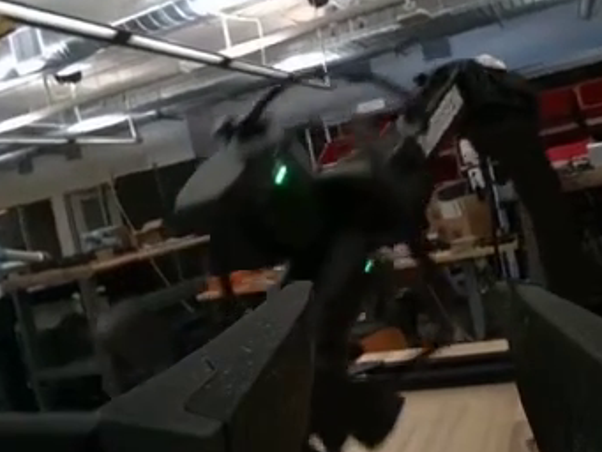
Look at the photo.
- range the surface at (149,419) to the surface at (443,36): 562 centimetres.
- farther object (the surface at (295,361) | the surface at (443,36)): The surface at (443,36).
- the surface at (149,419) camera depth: 6 centimetres.
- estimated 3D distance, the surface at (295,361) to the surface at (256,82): 569 centimetres.
